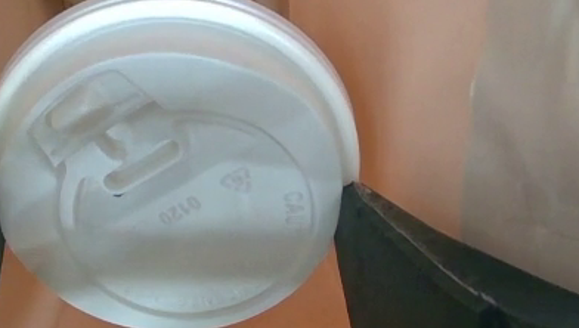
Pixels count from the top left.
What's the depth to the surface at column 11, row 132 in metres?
It's 0.126 m away.

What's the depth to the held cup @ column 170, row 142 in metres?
It's 0.133 m away.

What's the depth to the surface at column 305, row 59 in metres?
It's 0.135 m away.

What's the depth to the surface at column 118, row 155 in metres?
It's 0.133 m away.

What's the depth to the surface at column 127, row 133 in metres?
It's 0.130 m away.

